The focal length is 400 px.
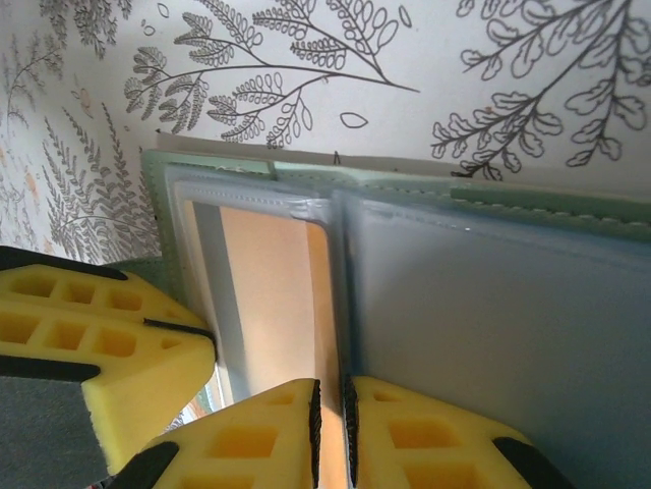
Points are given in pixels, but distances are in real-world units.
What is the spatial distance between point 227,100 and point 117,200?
0.092 m

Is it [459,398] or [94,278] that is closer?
[459,398]

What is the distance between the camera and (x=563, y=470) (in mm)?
67

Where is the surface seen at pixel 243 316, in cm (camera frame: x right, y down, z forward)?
(-2.4, 2.1, 11.4)

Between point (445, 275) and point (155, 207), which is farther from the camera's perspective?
point (155, 207)

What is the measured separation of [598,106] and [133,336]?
0.387 ft

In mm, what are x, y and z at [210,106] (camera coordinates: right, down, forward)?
(-32, -37, 107)

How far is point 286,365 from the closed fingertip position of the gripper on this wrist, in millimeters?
19

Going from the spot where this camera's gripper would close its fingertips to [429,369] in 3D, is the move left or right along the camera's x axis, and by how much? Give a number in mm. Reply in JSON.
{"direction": "right", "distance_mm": 19}

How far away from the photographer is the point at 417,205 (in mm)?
71

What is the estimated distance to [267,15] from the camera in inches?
3.36

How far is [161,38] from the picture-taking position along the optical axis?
0.113 meters

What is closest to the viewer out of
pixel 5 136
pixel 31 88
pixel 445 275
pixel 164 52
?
pixel 445 275

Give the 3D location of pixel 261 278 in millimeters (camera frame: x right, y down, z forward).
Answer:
(-17, 9, 104)

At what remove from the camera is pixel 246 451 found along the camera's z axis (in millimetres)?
72

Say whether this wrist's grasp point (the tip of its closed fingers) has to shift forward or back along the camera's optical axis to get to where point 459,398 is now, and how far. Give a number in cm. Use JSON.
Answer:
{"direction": "back", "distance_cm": 1.8}

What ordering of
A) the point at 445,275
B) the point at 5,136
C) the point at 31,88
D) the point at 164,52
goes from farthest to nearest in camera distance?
the point at 5,136, the point at 31,88, the point at 164,52, the point at 445,275

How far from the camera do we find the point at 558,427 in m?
0.065

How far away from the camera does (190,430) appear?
2.66 inches

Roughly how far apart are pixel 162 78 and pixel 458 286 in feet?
0.343

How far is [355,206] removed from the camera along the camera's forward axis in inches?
3.11

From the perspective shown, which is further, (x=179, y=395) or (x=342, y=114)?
(x=179, y=395)

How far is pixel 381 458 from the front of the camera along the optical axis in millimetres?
58

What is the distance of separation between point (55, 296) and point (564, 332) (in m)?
0.126

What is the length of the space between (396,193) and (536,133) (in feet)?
0.084

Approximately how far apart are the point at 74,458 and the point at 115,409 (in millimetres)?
18

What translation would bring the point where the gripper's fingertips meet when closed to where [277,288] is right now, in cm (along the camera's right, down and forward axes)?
(-1.4, -2.4, 0.7)
